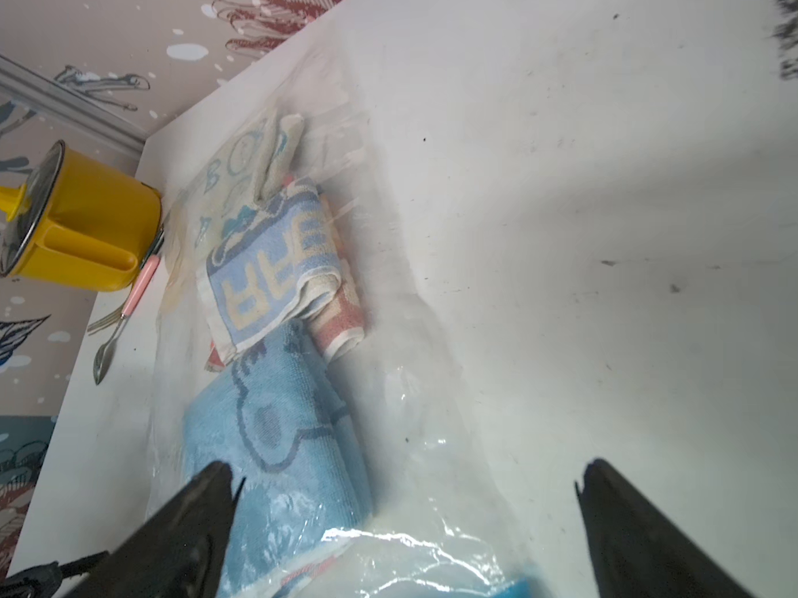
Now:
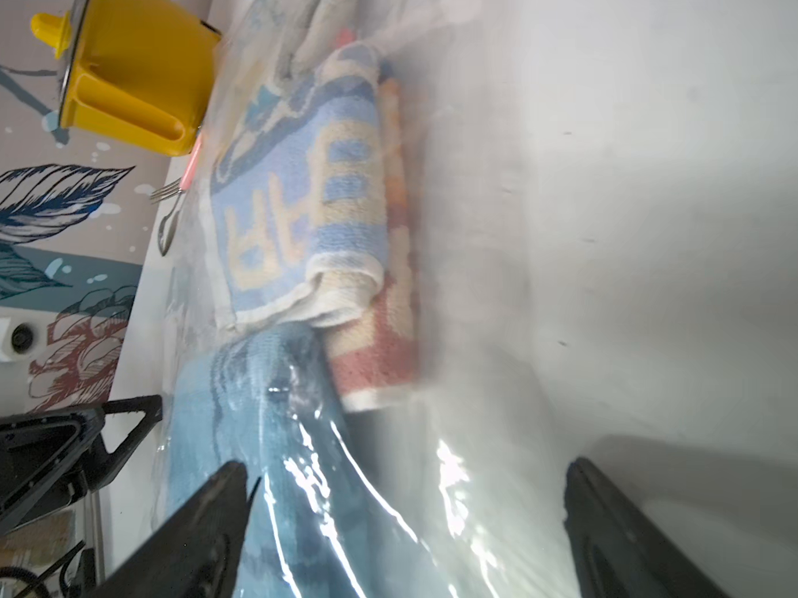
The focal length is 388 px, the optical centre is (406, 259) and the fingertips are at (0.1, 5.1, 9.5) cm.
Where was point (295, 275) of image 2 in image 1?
[283, 302]
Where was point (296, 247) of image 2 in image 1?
[282, 285]
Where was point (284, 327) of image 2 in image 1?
[287, 322]
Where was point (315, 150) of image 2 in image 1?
[291, 229]
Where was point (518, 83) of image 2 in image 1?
[389, 184]
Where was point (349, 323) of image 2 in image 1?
[325, 306]
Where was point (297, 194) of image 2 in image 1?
[279, 256]
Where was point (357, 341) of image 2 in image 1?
[331, 314]
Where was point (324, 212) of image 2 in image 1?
[305, 253]
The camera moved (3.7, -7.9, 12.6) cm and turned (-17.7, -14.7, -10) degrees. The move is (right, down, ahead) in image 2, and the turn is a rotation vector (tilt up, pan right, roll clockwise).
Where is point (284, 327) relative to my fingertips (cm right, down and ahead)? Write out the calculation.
In image 1: (287, 322)
Lens distortion: small
With the camera's turn undone = (287, 322) rotated by (17.7, 14.7, 10) degrees = (392, 189)
Shift in y = 189 − 327 = -138 px
Pixels from centre = 189 − 259 = -70 px
Depth = (focal length × move down − pixels from centre × move ahead) ÷ shift = (388 × (-7.9) − (-70) × 12.6) ÷ (-138) = (-3065.2 − (-882)) ÷ (-138) = -2183.2 ÷ (-138) = 15.8 cm
Right of the camera ≈ -5.0 cm
Down from the camera ≈ 2.6 cm
Offset = (right, down, depth) − fingertips = (-5.0, 2.6, 15.8) − (0.1, 5.1, 9.5) = (-5.1, -2.5, 6.3) cm
Between the fingers? no
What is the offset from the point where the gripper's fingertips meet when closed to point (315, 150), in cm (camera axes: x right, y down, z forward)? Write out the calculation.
In image 1: (291, 229)
Lens distortion: small
With the camera's turn undone = (291, 229) rotated by (17.7, 14.7, 10) degrees = (407, 93)
Shift in x = 407 − 315 = 92 px
Pixels from centre = 407 − 406 = 1 px
Depth = (focal length × move right − pixels from centre × move ahead) ÷ shift = (388 × 3.7 − 1 × 12.6) ÷ 92 = (1435.6 − 12.6) ÷ 92 = 1423 ÷ 92 = 15.5 cm
Right of the camera ≈ -3.6 cm
Down from the camera ≈ -4.1 cm
Offset = (right, down, depth) − fingertips = (-3.6, -4.1, 15.5) − (0.1, 5.1, 9.5) = (-3.7, -9.2, 6.0) cm
Between the fingers? no
